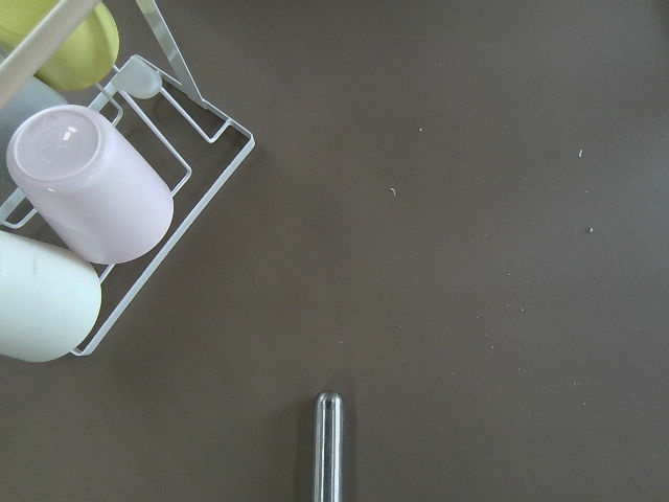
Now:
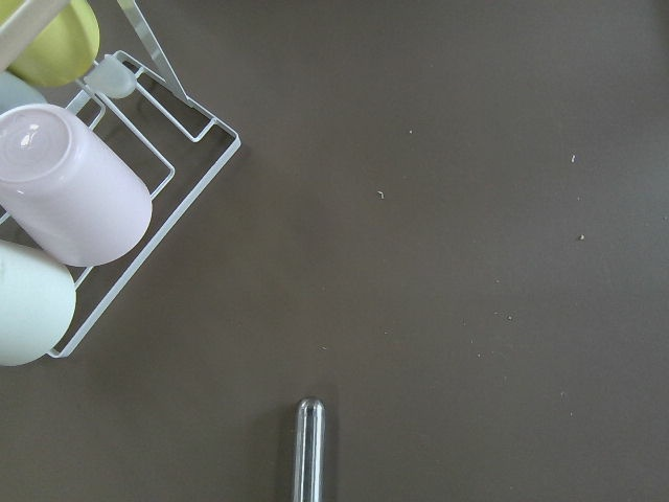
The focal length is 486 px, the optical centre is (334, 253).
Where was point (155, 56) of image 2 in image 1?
[171, 58]
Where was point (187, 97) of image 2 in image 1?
[202, 99]
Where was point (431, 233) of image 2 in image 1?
[443, 228]
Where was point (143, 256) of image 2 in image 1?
[162, 255]
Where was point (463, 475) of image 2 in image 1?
[479, 465]
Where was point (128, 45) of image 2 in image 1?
[143, 49]
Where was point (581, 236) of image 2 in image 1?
[590, 229]
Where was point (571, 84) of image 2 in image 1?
[577, 80]
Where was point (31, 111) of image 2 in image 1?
[61, 112]
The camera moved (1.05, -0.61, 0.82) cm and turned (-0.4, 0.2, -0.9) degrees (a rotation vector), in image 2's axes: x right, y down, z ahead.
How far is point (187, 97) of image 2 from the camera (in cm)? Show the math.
Same point in image 1: (202, 99)
Lens distortion: small
Without the rotation = (202, 99) rotated by (0.4, -0.2, 0.9) degrees = (202, 93)
Disparity in x = 202 - 187 = 15 px
Pixels from centre = 202 - 334 = -132 px
Depth = (focal length × move right - pixels from centre × move ahead) / disparity = (486 × 1.05 - (-132) × 0.82) / 15 = (510.3 - (-108.24)) / 15 = 618.54 / 15 = 41.2 cm
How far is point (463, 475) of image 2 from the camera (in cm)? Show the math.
Same point in image 1: (479, 465)
Lens distortion: small
Without the rotation = (479, 465) rotated by (0.4, -0.2, 0.9) degrees = (473, 463)
Disparity in y = 463 - 475 = -12 px
Pixels from centre = 463 - 253 = 210 px
Depth = (focal length × move down - pixels from centre × move ahead) / disparity = (486 × (-0.61) - 210 × 0.82) / (-12) = (-296.46 - 172.2) / (-12) = -468.66 / (-12) = 39.1 cm
